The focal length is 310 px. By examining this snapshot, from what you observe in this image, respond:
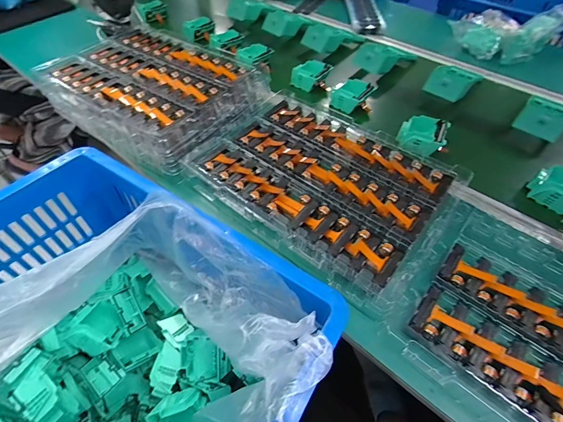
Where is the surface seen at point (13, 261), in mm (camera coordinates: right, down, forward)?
(-411, 78, 469)

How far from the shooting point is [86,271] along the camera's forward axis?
1.421ft

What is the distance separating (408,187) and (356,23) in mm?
769

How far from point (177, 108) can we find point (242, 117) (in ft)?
0.430

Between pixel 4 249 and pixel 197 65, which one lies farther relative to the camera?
pixel 197 65

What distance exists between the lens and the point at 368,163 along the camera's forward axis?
0.503 m

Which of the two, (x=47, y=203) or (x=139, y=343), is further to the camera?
(x=139, y=343)

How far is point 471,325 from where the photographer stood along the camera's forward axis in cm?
36.6

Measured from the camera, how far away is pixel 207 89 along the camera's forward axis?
1.872ft

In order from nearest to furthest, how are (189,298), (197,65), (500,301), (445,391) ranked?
(445,391) → (500,301) → (189,298) → (197,65)

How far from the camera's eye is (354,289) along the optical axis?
0.380 m

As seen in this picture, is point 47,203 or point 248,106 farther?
point 248,106

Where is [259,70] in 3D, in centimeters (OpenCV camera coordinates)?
(-4.3, -27.8, 60.5)

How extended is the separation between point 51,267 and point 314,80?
0.614 meters

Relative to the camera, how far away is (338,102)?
673mm

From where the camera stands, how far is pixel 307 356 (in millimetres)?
294

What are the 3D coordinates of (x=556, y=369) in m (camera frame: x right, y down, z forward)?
(0.300, 0.173, 0.334)

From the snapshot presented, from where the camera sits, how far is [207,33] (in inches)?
35.49

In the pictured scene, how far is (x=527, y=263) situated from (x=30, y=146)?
176.1 centimetres

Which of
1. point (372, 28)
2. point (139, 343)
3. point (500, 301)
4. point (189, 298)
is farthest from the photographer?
point (372, 28)

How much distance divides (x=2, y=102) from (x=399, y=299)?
4.978ft

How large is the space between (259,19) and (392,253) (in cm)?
94.3

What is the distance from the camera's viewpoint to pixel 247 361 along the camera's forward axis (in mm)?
315
